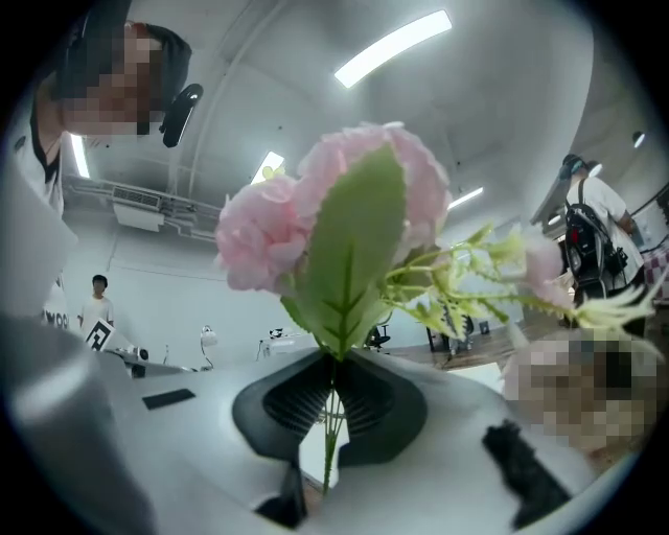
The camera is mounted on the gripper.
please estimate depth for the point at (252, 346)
Around 2843 mm.
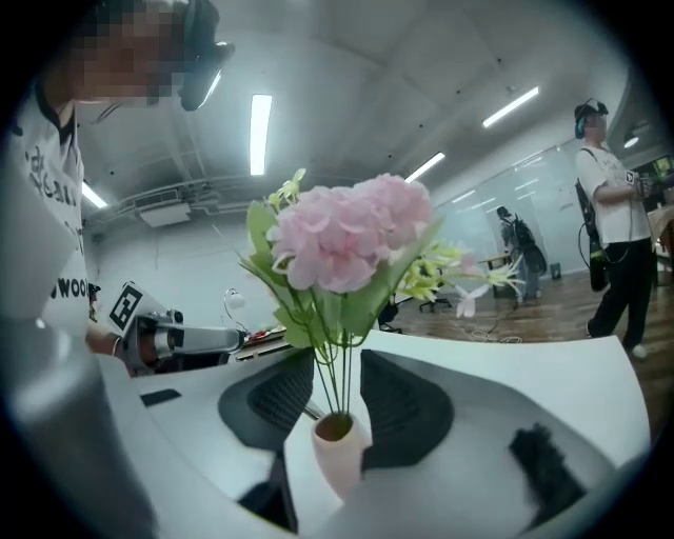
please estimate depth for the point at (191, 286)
Around 2452 mm.
